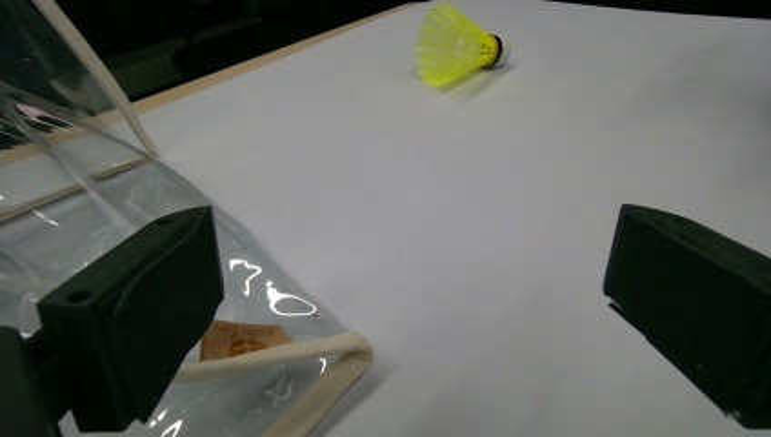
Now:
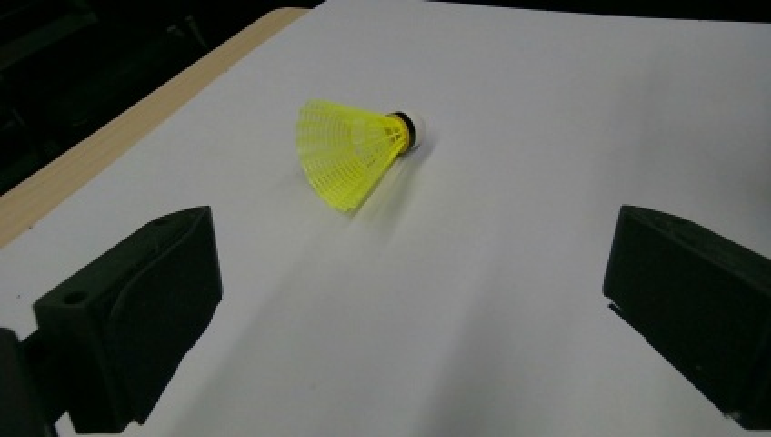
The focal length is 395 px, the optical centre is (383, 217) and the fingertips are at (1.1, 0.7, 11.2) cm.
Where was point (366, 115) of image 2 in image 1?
[472, 28]
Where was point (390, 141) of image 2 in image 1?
[482, 53]
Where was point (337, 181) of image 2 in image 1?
[437, 74]
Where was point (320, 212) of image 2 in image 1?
[420, 91]
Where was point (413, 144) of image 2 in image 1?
[497, 62]
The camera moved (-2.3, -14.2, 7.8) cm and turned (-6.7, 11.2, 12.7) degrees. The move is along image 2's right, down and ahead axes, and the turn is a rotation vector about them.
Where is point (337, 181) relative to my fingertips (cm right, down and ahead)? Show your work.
In image 1: (437, 74)
Lens distortion: small
Corrected for the turn = (437, 74) rotated by (6.7, -11.2, -12.7) degrees = (321, 19)
Disparity in y = 19 − 181 = -162 px
Pixels from centre = 19 − 217 = -198 px
Depth = (focal length × move down − pixels from centre × move ahead) / disparity = (395 × (-14.2) − (-198) × 7.8) / (-162) = (-5609 − (-1544.4)) / (-162) = -4064.6 / (-162) = 25.1 cm
Right of the camera = (x − centre x) × depth / focal length = (337 − 383) × 25.1 / 395 = -2.9 cm
Down from the camera = (y − centre y) × depth / focal length = (181 − 217) × 25.1 / 395 = -2.3 cm
From the fingertips = (right, down, depth) − fingertips = (-2.9, -2.3, 25.1) − (1.1, 0.7, 11.2) = (-4.0, -3.0, 13.9) cm
Between the fingers? no
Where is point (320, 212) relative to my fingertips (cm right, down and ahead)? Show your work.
In image 1: (420, 91)
Lens distortion: small
Corrected for the turn = (420, 91) rotated by (6.7, -11.2, -12.7) degrees = (307, 40)
Disparity in y = 40 − 212 = -172 px
Pixels from centre = 40 − 217 = -177 px
Depth = (focal length × move down − pixels from centre × move ahead) / disparity = (395 × (-14.2) − (-177) × 7.8) / (-172) = (-5609 − (-1380.6)) / (-172) = -4228.4 / (-172) = 24.6 cm
Right of the camera = (x − centre x) × depth / focal length = (320 − 383) × 24.6 / 395 = -3.9 cm
Down from the camera = (y − centre y) × depth / focal length = (212 − 217) × 24.6 / 395 = -0.3 cm
From the fingertips = (right, down, depth) − fingertips = (-3.9, -0.3, 24.6) − (1.1, 0.7, 11.2) = (-5.0, -1.0, 13.4) cm
Between the fingers? no
